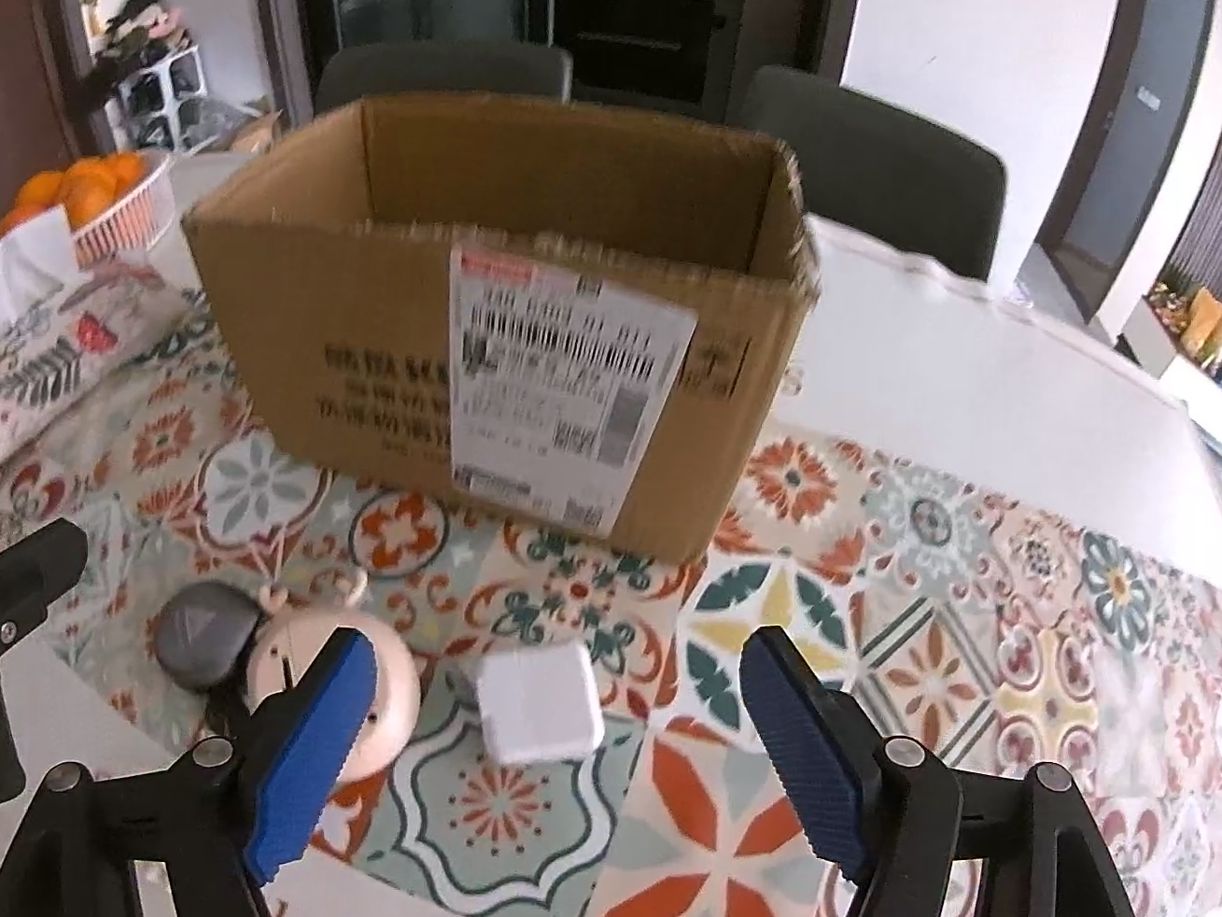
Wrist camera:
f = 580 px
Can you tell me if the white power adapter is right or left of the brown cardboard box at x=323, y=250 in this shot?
right
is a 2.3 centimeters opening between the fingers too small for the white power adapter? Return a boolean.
true
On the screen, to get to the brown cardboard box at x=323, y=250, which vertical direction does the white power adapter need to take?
up
